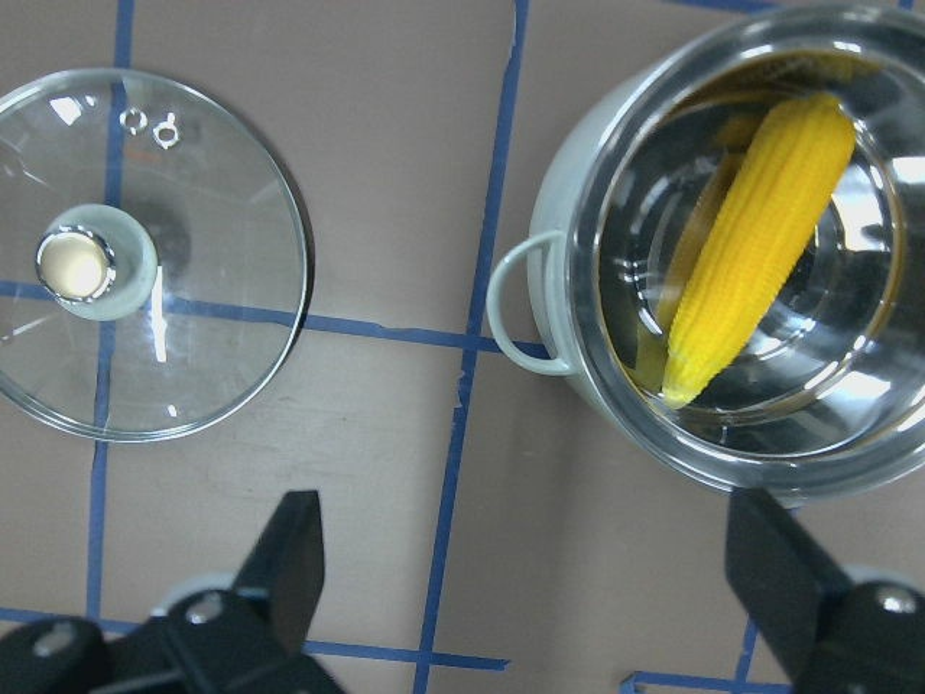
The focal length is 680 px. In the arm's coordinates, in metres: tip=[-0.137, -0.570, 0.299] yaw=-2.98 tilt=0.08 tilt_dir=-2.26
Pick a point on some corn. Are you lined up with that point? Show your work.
Corn: pixel (752, 246)
Going straight down, the gripper lands at: (474, 335)
Offset right in the picture ~ 0.148 m
Offset up in the picture ~ 0.057 m
Picture right, in the arm's axes = (cos(yaw), sin(yaw)) = (cos(-2.98), sin(-2.98)) = (-0.987, -0.161)
Picture up, in the arm's axes = (-sin(yaw), cos(yaw)) = (0.161, -0.987)
Move = offset right * picture right + offset up * picture up = 0.148 * (-0.987, -0.161) + 0.057 * (0.161, -0.987) = (-0.137, -0.080) m
New position = tip + move = (-0.137, -0.570) + (-0.137, -0.080) = (-0.274, -0.650) m
Length of the move = sqrt((-0.137)**2 + (-0.080)**2) = 0.159 m
Lined up (within 0.02 m)? 0.159 >= 0.02, so no
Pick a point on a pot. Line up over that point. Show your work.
Pot: pixel (577, 219)
Going straight down, the gripper lands at: (474, 335)
Offset right in the picture ~ 0.043 m
Offset up in the picture ~ 0.072 m
Picture right, in the arm's axes = (cos(yaw), sin(yaw)) = (cos(-2.98), sin(-2.98)) = (-0.987, -0.161)
Picture up, in the arm's axes = (-sin(yaw), cos(yaw)) = (0.161, -0.987)
Move = offset right * picture right + offset up * picture up = 0.043 * (-0.987, -0.161) + 0.072 * (0.161, -0.987) = (-0.031, -0.078) m
New position = tip + move = (-0.137, -0.570) + (-0.031, -0.078) = (-0.168, -0.648) m
Length of the move = sqrt((-0.031)**2 + (-0.078)**2) = 0.084 m
Lined up before the move (within 0.02 m)? 0.084 >= 0.02, so no
